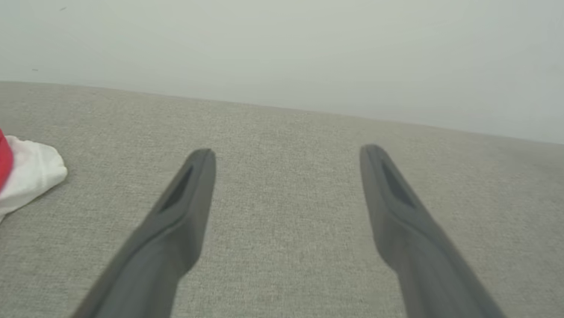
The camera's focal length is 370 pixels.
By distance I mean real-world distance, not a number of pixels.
Point (532, 275) to point (52, 241), how far? A rough figure will do.

I get 35 cm.

Point (25, 159) to point (553, 314), how far? A rough figure will do.

I get 41 cm.

Point (254, 7) to point (332, 265), how far? A rough figure will do.

I get 45 cm.

For this image, determine the depth of point (254, 7). A rough figure will do.

The depth is 57 cm.

What's the distance from my viewpoint to point (265, 97)? A rough figure will do.

The depth is 66 cm.

I'd like the distance from the camera to point (52, 241). A rough figure will do.

25 cm or so.

